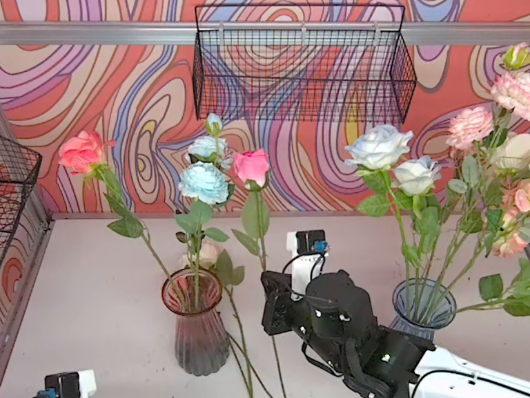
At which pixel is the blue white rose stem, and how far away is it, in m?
(413, 179), 0.744 m
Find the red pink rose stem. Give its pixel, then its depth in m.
(81, 153), 0.735 m
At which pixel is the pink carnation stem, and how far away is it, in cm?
(481, 130), 69.9 cm
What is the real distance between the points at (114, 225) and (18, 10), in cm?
45.7
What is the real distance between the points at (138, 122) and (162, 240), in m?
0.400
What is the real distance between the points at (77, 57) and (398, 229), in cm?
69.0
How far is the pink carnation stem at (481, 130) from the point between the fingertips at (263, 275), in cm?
36.8
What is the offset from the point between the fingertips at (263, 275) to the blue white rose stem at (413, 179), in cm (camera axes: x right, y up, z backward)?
22.0, 14.1, 2.3
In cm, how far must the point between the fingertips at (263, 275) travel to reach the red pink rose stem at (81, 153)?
32.1
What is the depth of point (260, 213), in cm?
74.9
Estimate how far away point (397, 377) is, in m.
0.554
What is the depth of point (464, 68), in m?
1.009
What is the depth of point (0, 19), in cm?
90.5
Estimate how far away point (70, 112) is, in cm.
105.8
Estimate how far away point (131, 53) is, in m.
0.970
